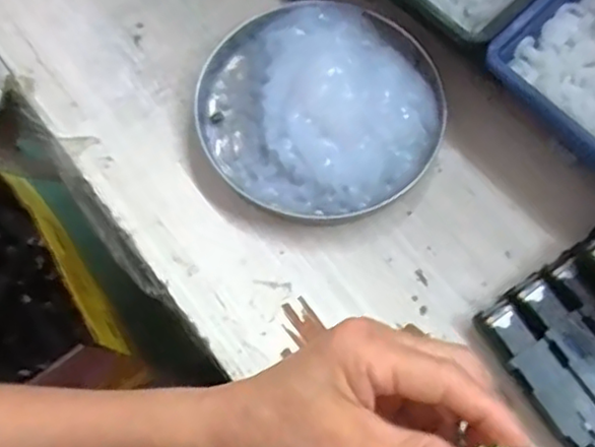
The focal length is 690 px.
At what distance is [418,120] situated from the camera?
404 mm

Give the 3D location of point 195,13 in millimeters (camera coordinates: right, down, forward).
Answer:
(-68, -139, 459)

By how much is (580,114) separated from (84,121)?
0.29 meters

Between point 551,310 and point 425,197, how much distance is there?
0.312ft

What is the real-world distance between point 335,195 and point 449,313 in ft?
0.30

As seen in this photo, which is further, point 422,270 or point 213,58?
point 213,58

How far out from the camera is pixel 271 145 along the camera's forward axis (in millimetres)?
408

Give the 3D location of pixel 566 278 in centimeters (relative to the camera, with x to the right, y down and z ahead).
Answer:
(14.5, 3.0, 36.9)

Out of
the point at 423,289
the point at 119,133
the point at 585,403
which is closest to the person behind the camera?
the point at 585,403

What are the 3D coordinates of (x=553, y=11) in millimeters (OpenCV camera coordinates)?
(145, -120, 388)

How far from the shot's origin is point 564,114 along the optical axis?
1.237 ft

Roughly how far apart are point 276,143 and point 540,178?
0.17 meters

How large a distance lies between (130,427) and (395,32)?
0.921 feet

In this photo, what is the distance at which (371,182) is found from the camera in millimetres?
395

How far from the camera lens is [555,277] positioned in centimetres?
37.0

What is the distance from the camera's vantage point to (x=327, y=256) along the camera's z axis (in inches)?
15.57

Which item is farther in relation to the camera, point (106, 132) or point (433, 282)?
point (106, 132)

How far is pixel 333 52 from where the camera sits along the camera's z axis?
16.23 inches

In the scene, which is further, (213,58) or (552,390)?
(213,58)

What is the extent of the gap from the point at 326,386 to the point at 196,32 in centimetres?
28.4

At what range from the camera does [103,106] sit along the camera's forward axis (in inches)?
17.01

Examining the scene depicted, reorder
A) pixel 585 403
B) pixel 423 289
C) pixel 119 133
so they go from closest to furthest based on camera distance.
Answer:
pixel 585 403 < pixel 423 289 < pixel 119 133

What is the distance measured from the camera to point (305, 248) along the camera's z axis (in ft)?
1.30
